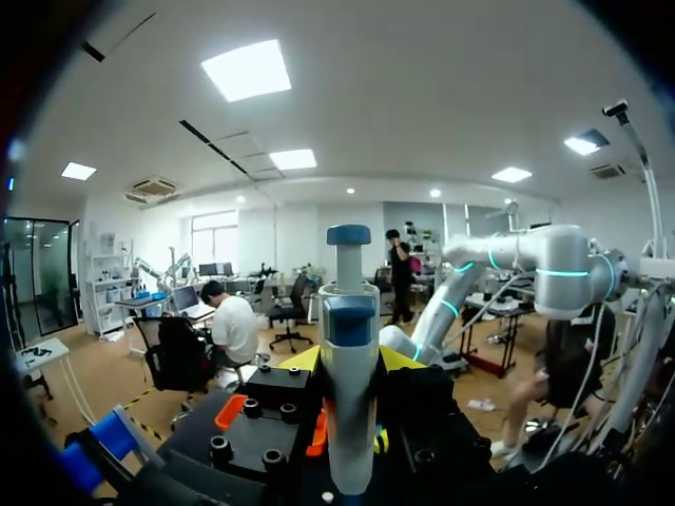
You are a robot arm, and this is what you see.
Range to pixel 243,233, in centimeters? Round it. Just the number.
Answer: 503
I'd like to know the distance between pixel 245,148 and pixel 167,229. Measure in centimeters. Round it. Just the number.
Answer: 398
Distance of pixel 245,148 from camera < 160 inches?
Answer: Yes
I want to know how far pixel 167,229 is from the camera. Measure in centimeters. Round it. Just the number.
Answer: 435
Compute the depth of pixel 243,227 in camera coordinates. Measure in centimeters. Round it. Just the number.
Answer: 503
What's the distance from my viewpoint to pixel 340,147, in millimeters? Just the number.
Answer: 2670
